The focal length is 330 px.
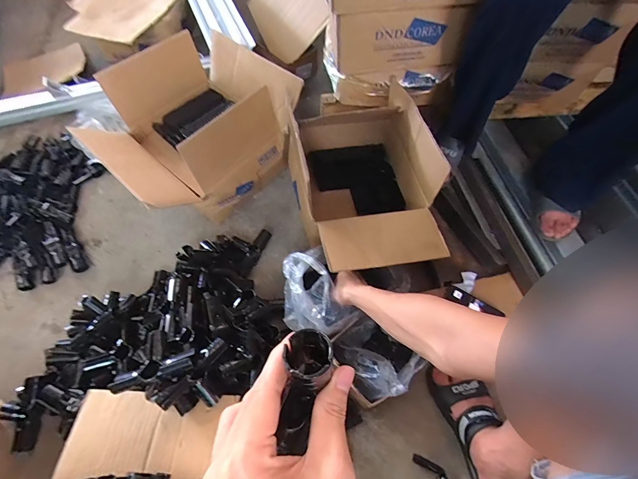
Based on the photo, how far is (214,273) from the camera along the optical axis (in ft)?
2.50

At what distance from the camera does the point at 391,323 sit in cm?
51.6

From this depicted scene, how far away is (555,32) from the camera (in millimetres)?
658

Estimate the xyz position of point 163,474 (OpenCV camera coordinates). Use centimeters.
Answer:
(-22.6, 34.2, 47.6)

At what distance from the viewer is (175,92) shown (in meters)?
0.91

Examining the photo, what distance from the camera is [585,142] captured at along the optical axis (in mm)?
699

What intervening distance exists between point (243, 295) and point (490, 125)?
0.89 m

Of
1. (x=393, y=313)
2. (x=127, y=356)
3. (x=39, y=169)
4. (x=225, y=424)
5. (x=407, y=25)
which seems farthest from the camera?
(x=39, y=169)

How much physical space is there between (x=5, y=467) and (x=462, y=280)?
99.9 cm

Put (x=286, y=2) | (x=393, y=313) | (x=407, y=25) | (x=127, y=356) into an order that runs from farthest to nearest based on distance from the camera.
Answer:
(x=286, y=2) > (x=407, y=25) > (x=127, y=356) > (x=393, y=313)

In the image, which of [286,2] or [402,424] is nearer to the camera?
[402,424]

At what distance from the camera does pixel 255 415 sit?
18.9 cm

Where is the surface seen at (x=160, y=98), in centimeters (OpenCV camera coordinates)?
(-43.0, -38.4, 88.9)

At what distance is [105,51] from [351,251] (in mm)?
1224

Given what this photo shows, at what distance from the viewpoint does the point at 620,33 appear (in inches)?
25.93

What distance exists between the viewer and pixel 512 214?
889mm

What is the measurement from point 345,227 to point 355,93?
0.39 m

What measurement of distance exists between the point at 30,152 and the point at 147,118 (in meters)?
0.38

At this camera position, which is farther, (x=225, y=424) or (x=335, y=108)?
(x=335, y=108)

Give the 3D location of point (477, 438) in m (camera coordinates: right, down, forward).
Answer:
(0.282, 0.352, 0.581)

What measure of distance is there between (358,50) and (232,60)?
1.161ft

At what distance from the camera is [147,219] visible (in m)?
0.87

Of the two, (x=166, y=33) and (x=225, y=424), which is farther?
(x=166, y=33)
